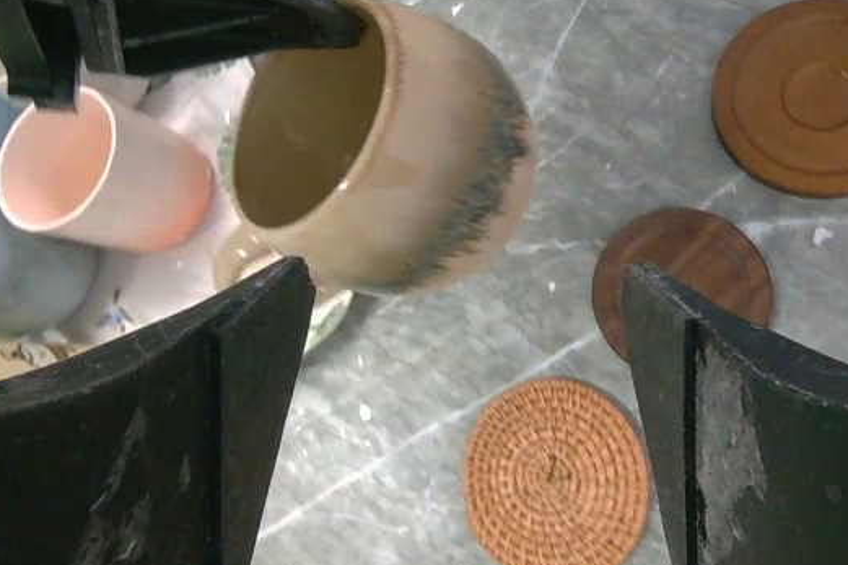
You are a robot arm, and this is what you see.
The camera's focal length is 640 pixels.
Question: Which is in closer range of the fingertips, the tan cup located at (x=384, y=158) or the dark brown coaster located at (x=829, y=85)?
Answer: tan cup

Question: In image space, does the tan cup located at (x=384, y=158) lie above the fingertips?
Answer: yes

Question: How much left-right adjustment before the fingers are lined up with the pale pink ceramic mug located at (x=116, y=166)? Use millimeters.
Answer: 207 left

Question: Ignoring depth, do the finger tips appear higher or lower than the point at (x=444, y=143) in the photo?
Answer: lower

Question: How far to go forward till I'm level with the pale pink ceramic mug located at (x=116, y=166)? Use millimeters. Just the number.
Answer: 156

